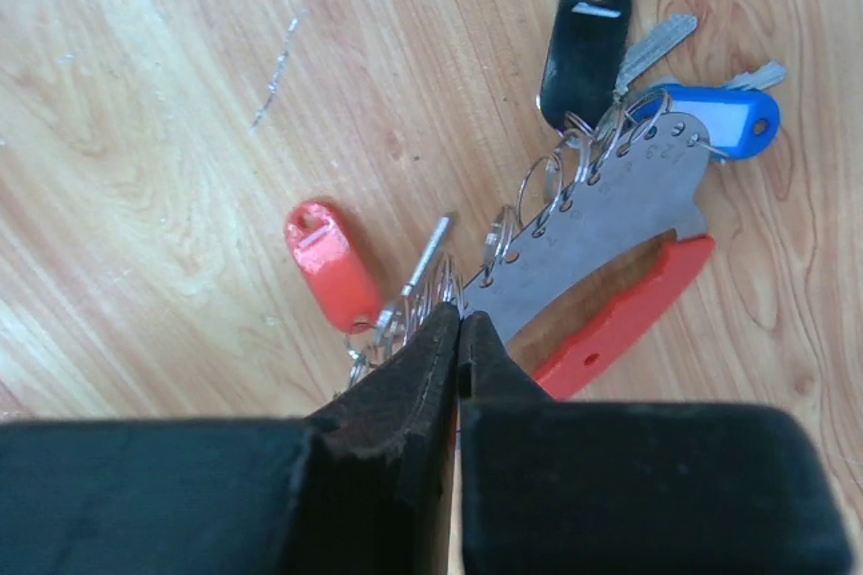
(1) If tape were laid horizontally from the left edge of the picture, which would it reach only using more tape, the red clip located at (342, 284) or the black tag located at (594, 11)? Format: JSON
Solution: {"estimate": "the black tag"}
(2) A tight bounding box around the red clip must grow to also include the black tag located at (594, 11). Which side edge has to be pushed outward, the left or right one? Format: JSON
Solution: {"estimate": "right"}
